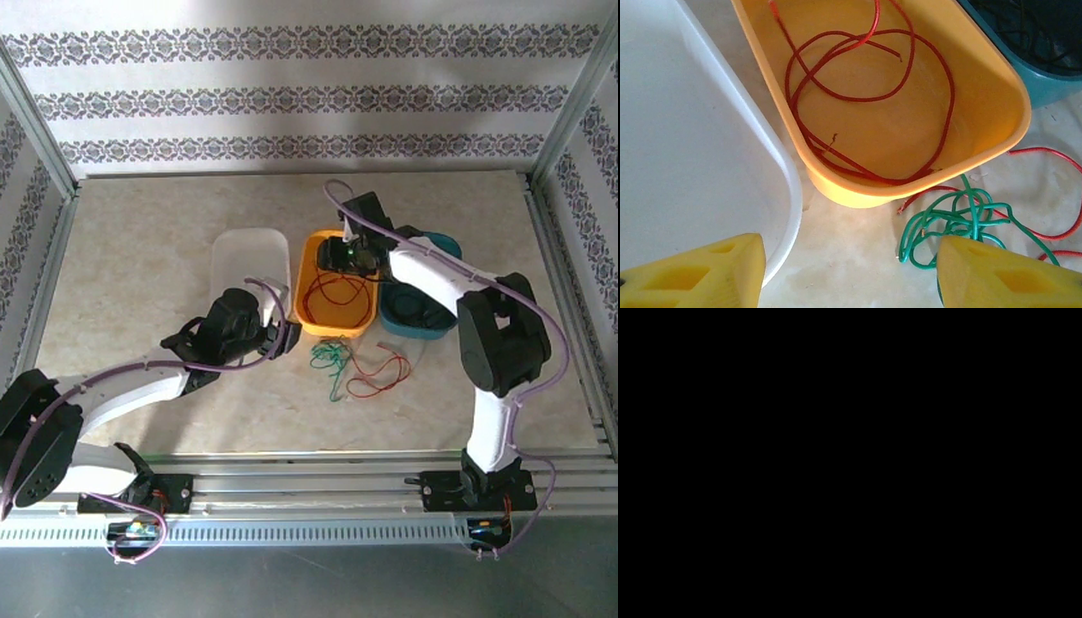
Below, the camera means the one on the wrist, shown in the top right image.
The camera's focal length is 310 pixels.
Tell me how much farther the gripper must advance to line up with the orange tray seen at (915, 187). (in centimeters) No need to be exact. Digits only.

6

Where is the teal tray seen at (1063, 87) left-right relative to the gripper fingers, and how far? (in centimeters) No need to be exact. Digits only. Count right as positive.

+16

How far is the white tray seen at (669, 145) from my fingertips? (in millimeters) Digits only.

178

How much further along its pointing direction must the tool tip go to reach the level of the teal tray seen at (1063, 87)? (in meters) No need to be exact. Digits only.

0.15

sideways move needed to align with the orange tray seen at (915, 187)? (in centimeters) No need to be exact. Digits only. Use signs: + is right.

+3

